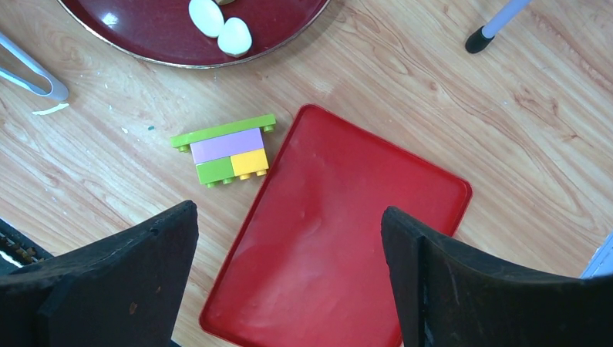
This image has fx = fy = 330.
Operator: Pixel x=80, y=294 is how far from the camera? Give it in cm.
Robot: approx. 7.1 centimeters
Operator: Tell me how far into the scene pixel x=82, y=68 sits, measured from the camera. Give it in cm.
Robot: approx. 31.4 centimeters
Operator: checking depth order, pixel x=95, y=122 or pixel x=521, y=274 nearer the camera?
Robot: pixel x=521, y=274
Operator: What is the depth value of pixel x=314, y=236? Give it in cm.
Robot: approx. 33.8 centimeters
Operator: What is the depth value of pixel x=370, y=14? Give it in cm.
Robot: approx. 34.2 centimeters
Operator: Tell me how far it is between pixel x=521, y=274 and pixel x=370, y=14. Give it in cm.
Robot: approx. 33.1 centimeters
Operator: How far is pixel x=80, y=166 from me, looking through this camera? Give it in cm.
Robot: approx. 31.5 centimeters
